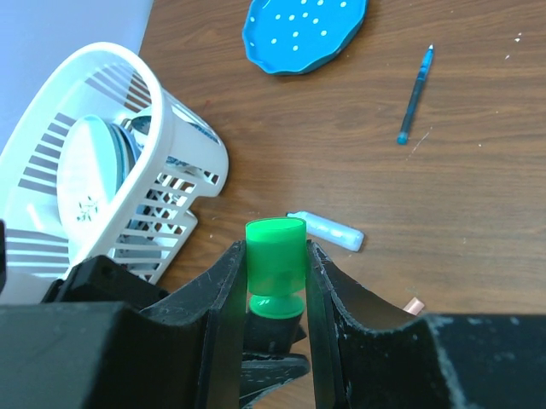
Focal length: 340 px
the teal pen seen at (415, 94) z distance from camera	0.375 m
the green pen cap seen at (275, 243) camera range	0.135 m
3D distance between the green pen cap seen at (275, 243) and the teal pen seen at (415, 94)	0.319 m
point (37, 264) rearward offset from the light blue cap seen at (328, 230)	0.174 m
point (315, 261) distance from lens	0.118 m
